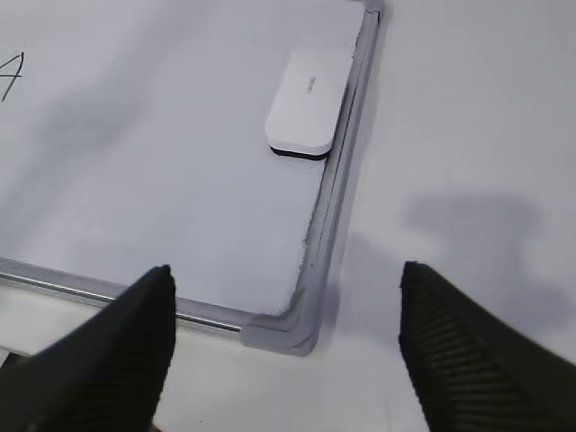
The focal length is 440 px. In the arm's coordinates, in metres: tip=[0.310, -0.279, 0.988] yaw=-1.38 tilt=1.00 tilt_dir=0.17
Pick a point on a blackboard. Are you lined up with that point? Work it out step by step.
Blackboard: pixel (181, 217)
Spot straight below the gripper: (272, 404)
Gap right in the picture: about -0.077 m
Gap up in the picture: about 0.144 m
Picture right, in the arm's axes = (cos(yaw), sin(yaw)) = (cos(-1.38), sin(-1.38)) = (0.190, -0.982)
Picture up, in the arm's axes = (-sin(yaw), cos(yaw)) = (0.982, 0.190)
Move = gap right * picture right + gap up * picture up = -0.077 * (0.190, -0.982) + 0.144 * (0.982, 0.190) = (0.127, 0.103) m
Target = tip + move = (0.310, -0.279) + (0.127, 0.103) = (0.437, -0.176) m
Distance to move = sqrt(0.127^2 + 0.103^2) = 0.164 m
Lined up (within 0.02 m)? 0.164 >= 0.02, so no
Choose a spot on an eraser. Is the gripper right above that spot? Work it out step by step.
Eraser: pixel (308, 100)
Spot straight below the gripper: (272, 404)
Gap right in the picture: about 0.031 m
Gap up in the picture: about 0.248 m
Picture right, in the arm's axes = (cos(yaw), sin(yaw)) = (cos(-1.38), sin(-1.38)) = (0.190, -0.982)
Picture up, in the arm's axes = (-sin(yaw), cos(yaw)) = (0.982, 0.190)
Move = gap right * picture right + gap up * picture up = 0.031 * (0.190, -0.982) + 0.248 * (0.982, 0.190) = (0.249, 0.017) m
Target = tip + move = (0.310, -0.279) + (0.249, 0.017) = (0.559, -0.262) m
Distance to move = sqrt(0.249^2 + 0.017^2) = 0.250 m
Lined up (within 0.02 m)? 0.250 >= 0.02, so no
